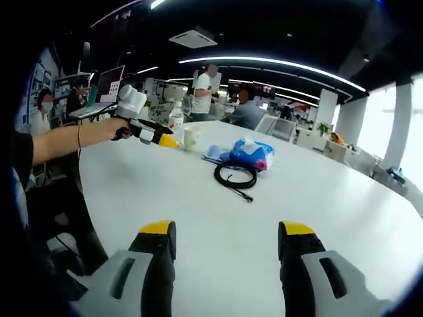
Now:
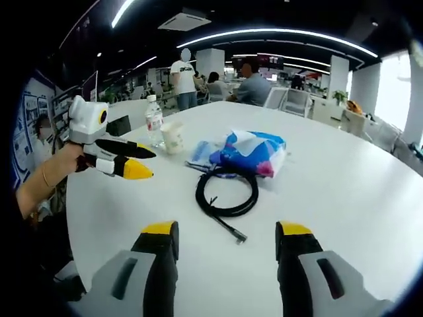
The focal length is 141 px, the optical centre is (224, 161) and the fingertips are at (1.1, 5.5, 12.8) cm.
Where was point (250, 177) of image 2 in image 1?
[251, 169]
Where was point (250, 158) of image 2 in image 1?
[251, 156]
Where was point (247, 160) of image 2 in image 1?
[249, 158]
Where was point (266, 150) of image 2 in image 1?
[262, 152]
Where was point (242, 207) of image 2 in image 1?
[247, 183]
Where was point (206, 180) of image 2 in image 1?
[220, 167]
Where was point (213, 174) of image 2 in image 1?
[224, 165]
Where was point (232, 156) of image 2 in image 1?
[240, 154]
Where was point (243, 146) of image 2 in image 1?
[247, 148]
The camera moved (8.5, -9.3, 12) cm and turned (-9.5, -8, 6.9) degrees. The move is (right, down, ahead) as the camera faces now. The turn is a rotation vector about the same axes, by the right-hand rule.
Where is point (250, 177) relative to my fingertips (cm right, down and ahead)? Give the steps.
Same point in image 1: (251, 169)
Lens distortion: small
Corrected for the turn = (251, 169) rotated by (9.5, 8, -6.9) degrees = (272, 141)
Parallax in y = 141 - 177 = -36 px
Pixels from centre = 141 - 161 = -20 px
Depth = (focal length * move down - pixels from centre * move ahead) / parallax = (141 * (-9.3) - (-20) * 12) / (-36) = (-1311.3 - (-240)) / (-36) = -1071.3 / (-36) = 29.8 cm
Right of the camera ≈ 5.7 cm
Down from the camera ≈ 3.5 cm
Offset = (right, down, depth) - fingertips = (5.7, 3.5, 29.8) - (1.1, 5.5, 12.8) = (4.6, -2.0, 17.0) cm
Between the fingers? no
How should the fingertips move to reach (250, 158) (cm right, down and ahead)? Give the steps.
Same point in image 1: (251, 156)
Lens distortion: small
Corrected for the turn = (251, 156) rotated by (9.5, 8, -6.9) degrees = (271, 127)
Parallax in y = 127 - 158 = -31 px
Pixels from centre = 127 - 161 = -34 px
Depth = (focal length * move down - pixels from centre * move ahead) / parallax = (141 * (-9.3) - (-34) * 12) / (-31) = (-1311.3 - (-408)) / (-31) = -903.3 / (-31) = 29.1 cm
Right of the camera = (x - centre x) * depth / focal length = (250 - 224) * 29.1 / 141 = 5.4 cm
Down from the camera = (y - centre y) * depth / focal length = (158 - 161) * 29.1 / 141 = -0.6 cm
Offset = (right, down, depth) - fingertips = (5.4, -0.6, 29.1) - (1.1, 5.5, 12.8) = (4.3, -6.1, 16.3) cm
Between the fingers? no
